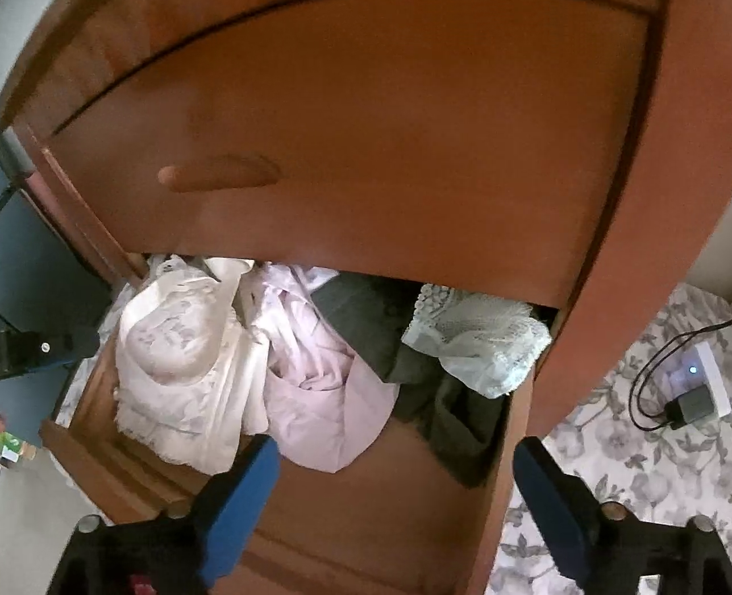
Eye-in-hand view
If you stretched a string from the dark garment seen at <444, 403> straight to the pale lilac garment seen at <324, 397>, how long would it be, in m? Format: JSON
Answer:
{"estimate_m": 0.090}
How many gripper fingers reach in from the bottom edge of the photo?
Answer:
Two
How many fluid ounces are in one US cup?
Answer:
8 fluid ounces
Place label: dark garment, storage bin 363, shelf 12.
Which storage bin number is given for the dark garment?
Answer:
The label gives storage bin 363 for the dark garment.
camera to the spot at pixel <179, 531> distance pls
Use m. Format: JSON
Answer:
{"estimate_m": 0.058}
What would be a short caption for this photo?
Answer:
Clothes in an open wooden drawer
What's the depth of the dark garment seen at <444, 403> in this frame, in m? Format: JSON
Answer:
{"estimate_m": 0.201}
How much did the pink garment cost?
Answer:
The photo doesn't show what the pink garment cost, so I can't tell.
